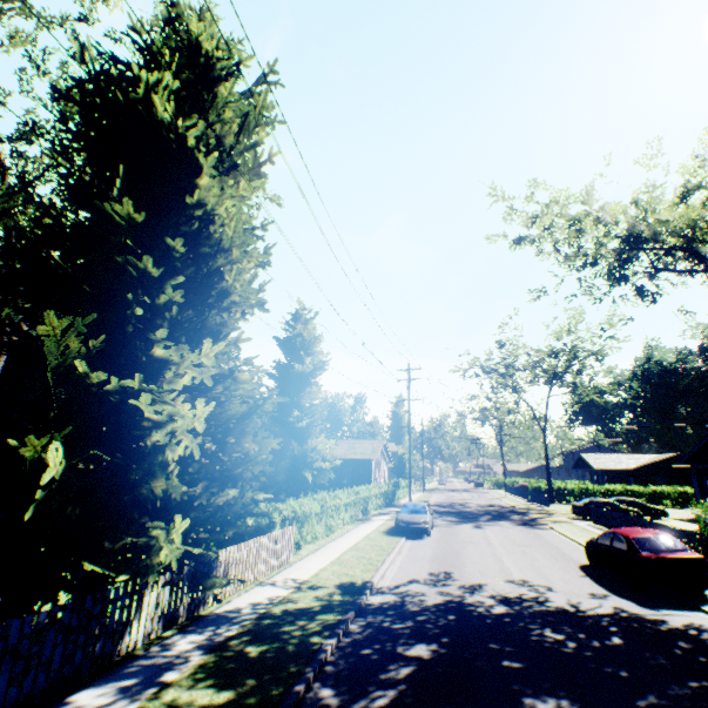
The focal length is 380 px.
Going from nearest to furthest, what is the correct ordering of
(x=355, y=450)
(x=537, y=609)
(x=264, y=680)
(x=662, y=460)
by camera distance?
(x=264, y=680)
(x=537, y=609)
(x=355, y=450)
(x=662, y=460)

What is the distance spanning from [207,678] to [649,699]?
7152 millimetres

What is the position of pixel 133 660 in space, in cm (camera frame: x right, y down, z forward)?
(-391, 544, 660)

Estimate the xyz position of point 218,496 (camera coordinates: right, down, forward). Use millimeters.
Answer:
(-2641, 2793, 7328)

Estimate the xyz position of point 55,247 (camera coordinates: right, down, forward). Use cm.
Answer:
(-654, -232, 838)

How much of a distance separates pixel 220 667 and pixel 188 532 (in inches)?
91.4

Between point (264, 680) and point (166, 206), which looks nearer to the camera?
point (264, 680)

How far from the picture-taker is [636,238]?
18531 millimetres

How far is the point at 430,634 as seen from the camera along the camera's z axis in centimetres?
811

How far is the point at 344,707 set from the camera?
5568mm

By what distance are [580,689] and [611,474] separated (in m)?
68.1

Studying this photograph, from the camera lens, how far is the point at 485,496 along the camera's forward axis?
5719 cm

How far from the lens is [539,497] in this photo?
4271cm

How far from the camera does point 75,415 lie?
255 inches

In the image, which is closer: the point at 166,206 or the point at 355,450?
the point at 166,206

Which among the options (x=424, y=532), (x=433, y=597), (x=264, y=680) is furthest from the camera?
(x=424, y=532)

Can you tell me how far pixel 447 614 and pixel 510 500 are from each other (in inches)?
1706

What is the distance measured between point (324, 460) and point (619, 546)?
2664 cm

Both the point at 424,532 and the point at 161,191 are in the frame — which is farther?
the point at 424,532

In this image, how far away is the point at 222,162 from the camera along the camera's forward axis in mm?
9460

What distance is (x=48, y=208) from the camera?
8.00 metres

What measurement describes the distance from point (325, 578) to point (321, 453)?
24.2 metres

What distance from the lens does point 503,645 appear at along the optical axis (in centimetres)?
765
